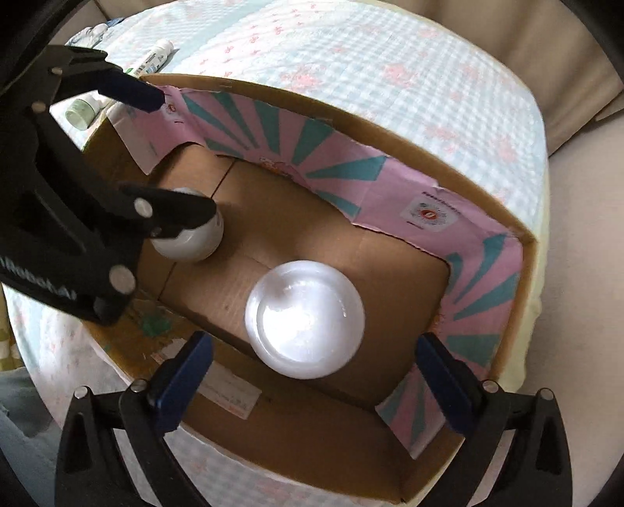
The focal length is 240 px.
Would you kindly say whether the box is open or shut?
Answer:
Open
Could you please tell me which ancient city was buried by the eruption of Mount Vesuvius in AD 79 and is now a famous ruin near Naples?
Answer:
The city was Pompeii.
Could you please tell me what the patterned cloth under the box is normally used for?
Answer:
Covering a surface
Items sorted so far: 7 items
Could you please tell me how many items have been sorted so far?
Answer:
So far, 7 items have been sorted.
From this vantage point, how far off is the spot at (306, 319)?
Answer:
Approx. 127mm.
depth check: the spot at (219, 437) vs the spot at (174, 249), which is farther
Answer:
The spot at (174, 249).
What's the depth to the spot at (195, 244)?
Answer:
Approx. 144mm.
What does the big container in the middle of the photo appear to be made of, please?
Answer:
It seems to be made of cardboard.
